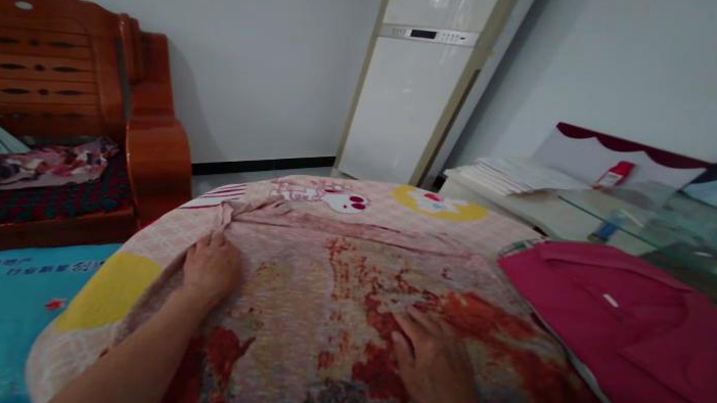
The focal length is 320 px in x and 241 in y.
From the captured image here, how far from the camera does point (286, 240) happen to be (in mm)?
570

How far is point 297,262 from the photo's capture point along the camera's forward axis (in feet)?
1.73

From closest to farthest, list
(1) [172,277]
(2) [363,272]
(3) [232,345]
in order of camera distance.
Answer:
(3) [232,345], (1) [172,277], (2) [363,272]

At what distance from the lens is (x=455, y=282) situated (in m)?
0.58

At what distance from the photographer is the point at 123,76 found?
957 millimetres

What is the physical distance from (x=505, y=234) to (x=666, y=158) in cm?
85.4

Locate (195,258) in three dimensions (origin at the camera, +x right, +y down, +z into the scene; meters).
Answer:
(-0.233, 0.107, 0.443)

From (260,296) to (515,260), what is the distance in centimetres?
40.9

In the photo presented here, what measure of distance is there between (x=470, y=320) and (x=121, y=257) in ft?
1.72

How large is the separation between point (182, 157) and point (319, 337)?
642 millimetres

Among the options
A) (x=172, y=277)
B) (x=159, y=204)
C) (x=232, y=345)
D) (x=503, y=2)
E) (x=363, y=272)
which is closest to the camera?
(x=232, y=345)

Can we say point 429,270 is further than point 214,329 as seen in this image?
Yes

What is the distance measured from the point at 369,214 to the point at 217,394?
1.542ft

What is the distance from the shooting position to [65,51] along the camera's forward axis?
843mm

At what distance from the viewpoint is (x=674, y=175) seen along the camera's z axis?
3.890ft

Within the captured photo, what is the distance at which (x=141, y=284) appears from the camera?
420mm

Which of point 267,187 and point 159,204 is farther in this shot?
point 159,204

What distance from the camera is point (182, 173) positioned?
0.78 m

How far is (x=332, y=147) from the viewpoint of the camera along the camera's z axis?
1.70m

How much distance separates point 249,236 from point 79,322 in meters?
0.26

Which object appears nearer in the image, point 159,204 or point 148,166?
point 148,166

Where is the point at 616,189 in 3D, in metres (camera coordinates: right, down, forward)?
(0.860, -0.070, 1.257)

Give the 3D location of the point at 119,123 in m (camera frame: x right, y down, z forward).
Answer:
(-0.856, -0.364, 0.994)
